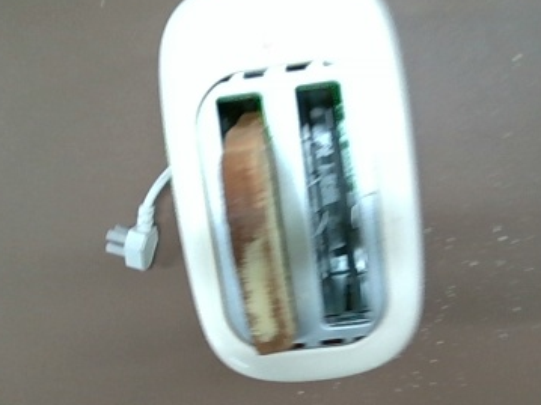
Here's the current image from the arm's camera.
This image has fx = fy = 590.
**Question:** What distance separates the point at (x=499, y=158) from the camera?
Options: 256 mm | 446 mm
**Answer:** 446 mm

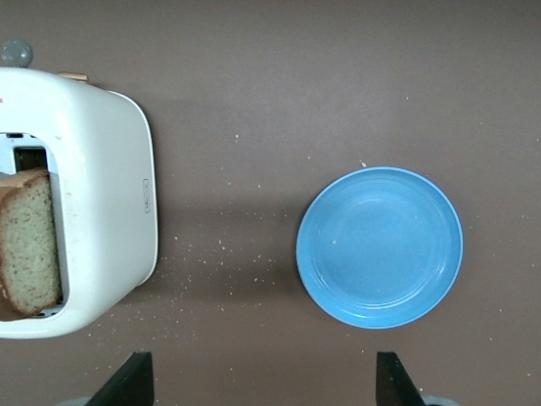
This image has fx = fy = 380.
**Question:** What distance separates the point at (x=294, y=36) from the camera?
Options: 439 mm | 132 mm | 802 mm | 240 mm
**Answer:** 439 mm

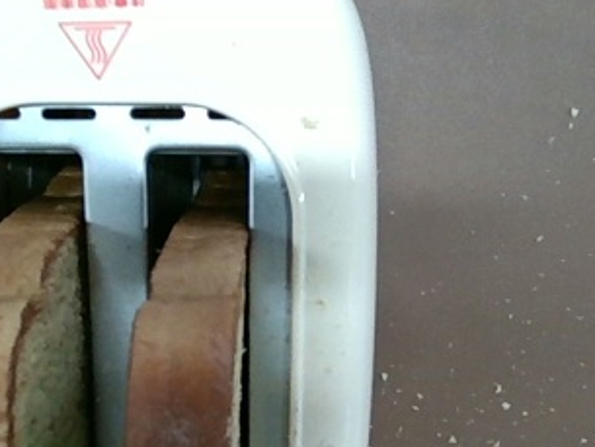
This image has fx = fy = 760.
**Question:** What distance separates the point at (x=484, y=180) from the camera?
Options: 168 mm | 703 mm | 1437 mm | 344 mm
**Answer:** 344 mm

